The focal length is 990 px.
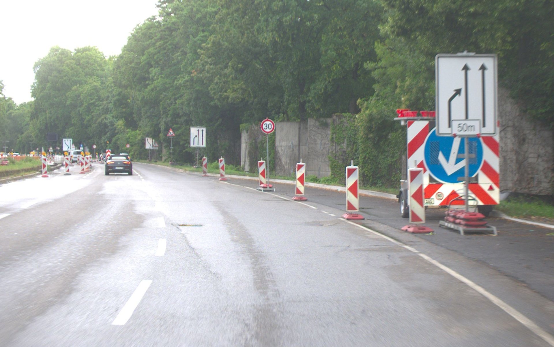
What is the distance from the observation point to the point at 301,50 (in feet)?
184

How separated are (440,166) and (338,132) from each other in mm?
33024

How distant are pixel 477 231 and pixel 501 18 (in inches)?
429

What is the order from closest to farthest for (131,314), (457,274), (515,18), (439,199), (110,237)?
(131,314)
(457,274)
(110,237)
(439,199)
(515,18)

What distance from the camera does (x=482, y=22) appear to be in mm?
27937

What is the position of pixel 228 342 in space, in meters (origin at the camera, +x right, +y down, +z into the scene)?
(-0.38, 1.39, 8.03)

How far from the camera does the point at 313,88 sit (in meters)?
57.7

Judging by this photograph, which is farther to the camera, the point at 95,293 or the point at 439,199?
the point at 439,199

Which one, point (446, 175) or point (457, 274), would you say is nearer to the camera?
point (457, 274)

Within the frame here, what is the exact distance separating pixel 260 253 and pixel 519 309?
617 centimetres

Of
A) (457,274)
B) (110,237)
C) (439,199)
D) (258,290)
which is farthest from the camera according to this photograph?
(439,199)

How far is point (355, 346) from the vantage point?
25.7ft

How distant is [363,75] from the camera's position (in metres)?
60.3

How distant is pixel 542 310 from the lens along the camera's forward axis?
9.66m

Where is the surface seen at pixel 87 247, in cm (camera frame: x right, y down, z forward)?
(-300, 122, 1581)

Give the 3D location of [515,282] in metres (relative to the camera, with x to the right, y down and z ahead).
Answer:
(2.87, 1.33, 11.82)

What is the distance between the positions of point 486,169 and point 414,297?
13411mm

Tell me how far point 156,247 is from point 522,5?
15559mm

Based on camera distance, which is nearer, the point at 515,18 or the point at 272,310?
the point at 272,310

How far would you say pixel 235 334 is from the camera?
8.32 metres

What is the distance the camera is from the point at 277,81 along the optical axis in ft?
200

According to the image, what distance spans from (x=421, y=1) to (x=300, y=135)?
33.0 metres

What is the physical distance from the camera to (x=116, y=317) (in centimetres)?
906
